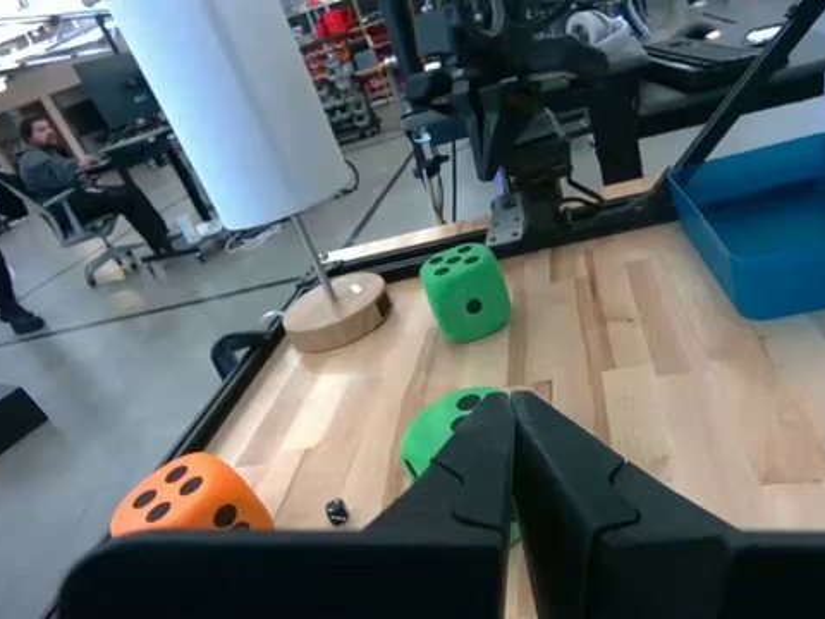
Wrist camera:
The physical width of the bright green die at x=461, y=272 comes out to 7.8cm.
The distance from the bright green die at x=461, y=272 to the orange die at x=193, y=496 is 31.0cm.
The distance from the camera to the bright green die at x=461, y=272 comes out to 56.5cm.
